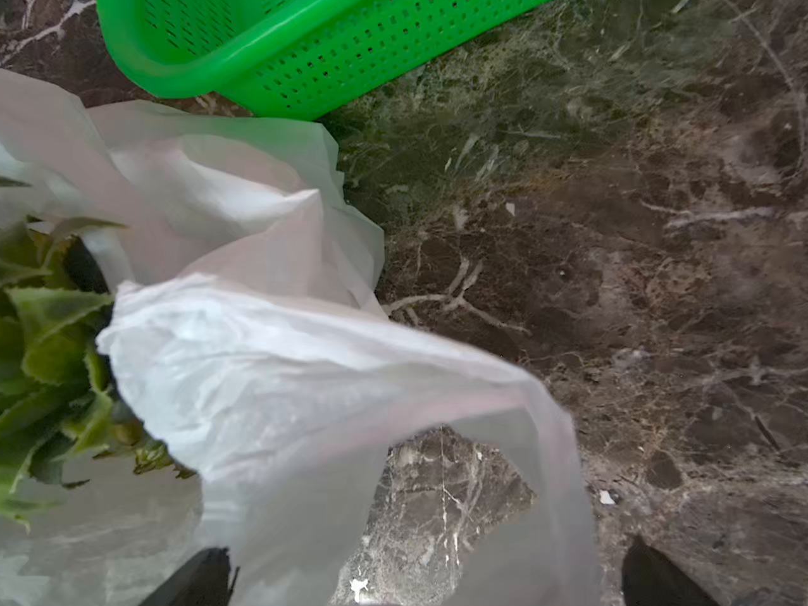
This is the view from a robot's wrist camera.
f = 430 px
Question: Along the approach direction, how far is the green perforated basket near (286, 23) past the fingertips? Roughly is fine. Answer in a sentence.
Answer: Along the tool axis, the green perforated basket near (286, 23) sits beyond the tool tip by 17 centimetres.

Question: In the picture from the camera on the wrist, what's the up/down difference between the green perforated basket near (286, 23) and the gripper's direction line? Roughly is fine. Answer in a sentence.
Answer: The end-effector-frame vertical offset from the gripper line to the green perforated basket near (286, 23) comes out to 12 centimetres up.

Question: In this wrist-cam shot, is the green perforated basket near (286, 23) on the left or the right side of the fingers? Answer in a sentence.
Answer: With the gripper as reference, the green perforated basket near (286, 23) sits to the left.

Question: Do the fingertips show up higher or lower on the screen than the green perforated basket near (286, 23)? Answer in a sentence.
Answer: In the photo, the fingertips appear lower than the green perforated basket near (286, 23).

